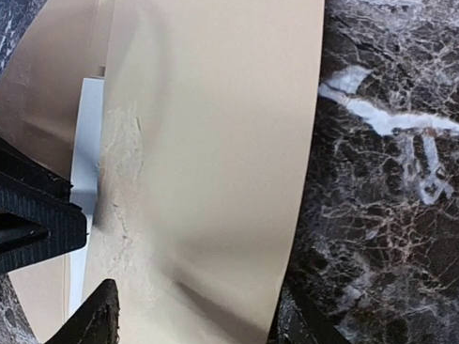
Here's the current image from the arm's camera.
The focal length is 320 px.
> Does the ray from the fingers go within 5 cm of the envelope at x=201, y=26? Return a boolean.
false
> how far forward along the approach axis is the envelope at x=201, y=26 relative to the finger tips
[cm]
5.6 cm
